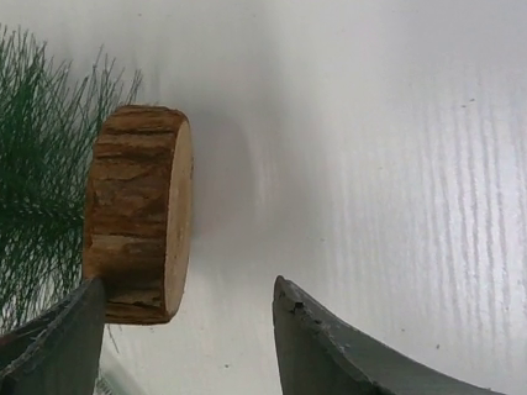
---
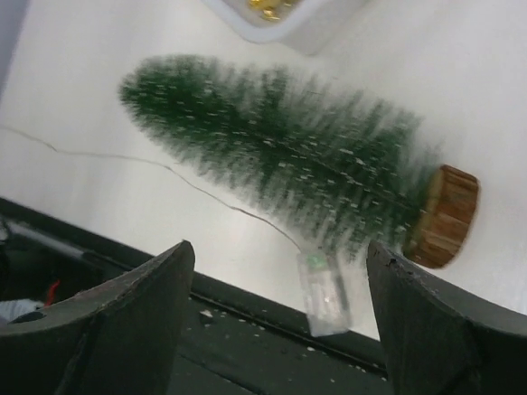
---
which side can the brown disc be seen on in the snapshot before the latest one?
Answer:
Left.
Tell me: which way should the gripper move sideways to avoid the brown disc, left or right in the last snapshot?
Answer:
Left.
